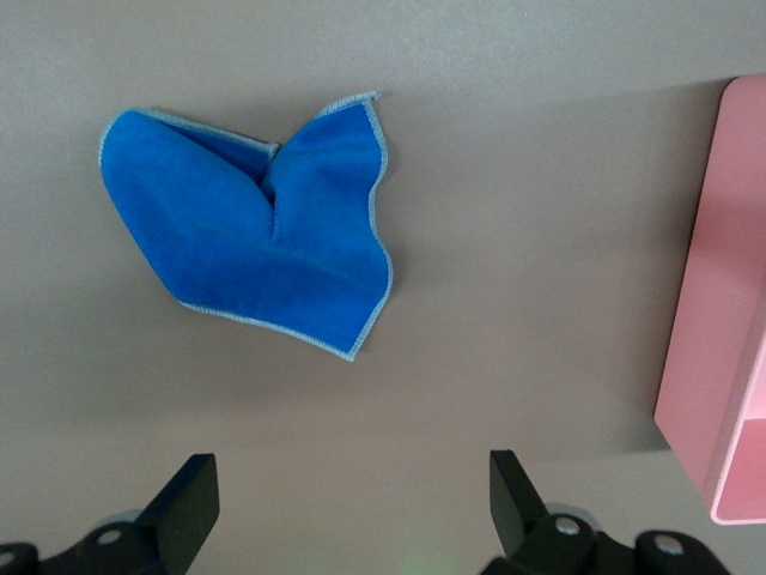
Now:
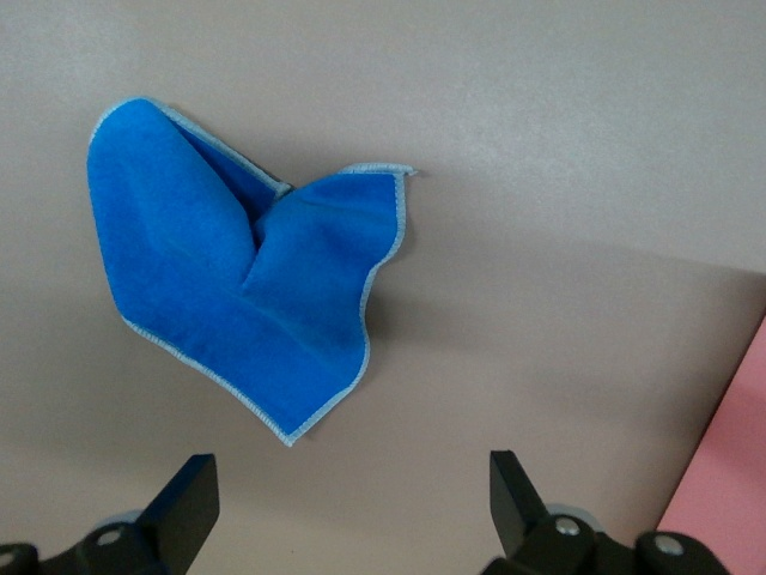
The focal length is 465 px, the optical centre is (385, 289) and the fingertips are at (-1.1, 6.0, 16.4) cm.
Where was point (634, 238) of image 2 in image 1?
[586, 88]
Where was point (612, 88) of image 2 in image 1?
out of view
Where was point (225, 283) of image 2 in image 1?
[258, 240]
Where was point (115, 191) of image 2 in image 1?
[136, 198]
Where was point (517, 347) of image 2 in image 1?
[514, 218]
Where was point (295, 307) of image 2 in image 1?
[319, 241]
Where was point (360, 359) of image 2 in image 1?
[386, 270]
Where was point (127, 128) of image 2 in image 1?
[128, 141]
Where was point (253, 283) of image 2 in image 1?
[281, 232]
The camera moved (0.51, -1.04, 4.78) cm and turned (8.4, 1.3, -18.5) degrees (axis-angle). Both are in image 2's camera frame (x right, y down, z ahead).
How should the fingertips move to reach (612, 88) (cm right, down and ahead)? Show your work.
Match in image 1: out of view, so can't triangulate
Depth ≈ 26.2 cm
Right of the camera ≈ 12.9 cm
Down from the camera ≈ -11.5 cm
From the fingertips = (right, down, depth) − fingertips = (12.9, -11.5, 26.2) − (-1.1, 6.0, 16.4) = (14.0, -17.5, 9.8) cm
Between the fingers? no
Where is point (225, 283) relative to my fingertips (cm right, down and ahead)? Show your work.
Match in image 1: (258, 240)
Lens distortion: small
With the camera's turn undone = (258, 240) rotated by (-8.4, -1.3, 18.5) degrees = (259, 268)
Disparity in x = 259 − 225 = 34 px
Pixels from centre = 259 − 385 = -126 px
Depth = (focal length × move right − pixels from centre × move ahead) / disparity = (465 × 0.51 − (-126) × 4.78) / 34 = (237.15 − (-602.28)) / 34 = 839.43 / 34 = 24.7 cm
Right of the camera = (x − centre x) × depth / focal length = (225 − 385) × 24.7 / 465 = -8.5 cm
Down from the camera = (y − centre y) × depth / focal length = (283 − 289) × 24.7 / 465 = -0.3 cm
From the fingertips = (right, down, depth) − fingertips = (-8.5, -0.3, 24.7) − (-1.1, 6.0, 16.4) = (-7.4, -6.3, 8.3) cm
Between the fingers? no
